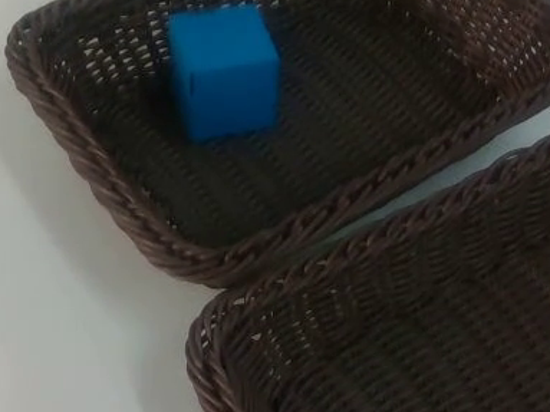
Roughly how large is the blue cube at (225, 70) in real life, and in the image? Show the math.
True span ≈ 6.8 cm
Opposite edges: (217, 9), (234, 134)
Apparent span = √((234 - 217)² + (134 - 9)²) = 126 px
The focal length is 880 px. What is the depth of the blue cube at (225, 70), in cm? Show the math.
Depth = focal length · true span / apparent span = 880 · 6.8 / 126 = 47.5 cm
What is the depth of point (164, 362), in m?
0.45
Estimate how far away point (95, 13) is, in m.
0.48
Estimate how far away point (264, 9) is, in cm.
54.3
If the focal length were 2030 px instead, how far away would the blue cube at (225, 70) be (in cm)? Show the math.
Depth = focal length · true span / apparent span = 2030 · 6.8 / 126 = 109.6 cm
